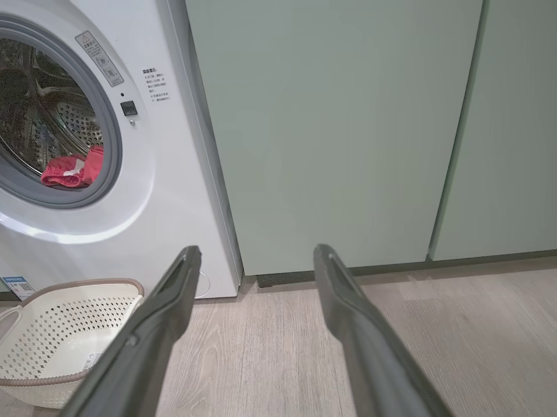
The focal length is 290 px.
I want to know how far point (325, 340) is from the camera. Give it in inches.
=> About 24.4 in.
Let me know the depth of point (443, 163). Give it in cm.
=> About 56.5 cm.
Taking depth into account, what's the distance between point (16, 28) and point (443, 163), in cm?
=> About 76.9 cm.
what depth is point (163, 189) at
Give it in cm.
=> About 55.2 cm.
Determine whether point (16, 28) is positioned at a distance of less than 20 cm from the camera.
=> No.
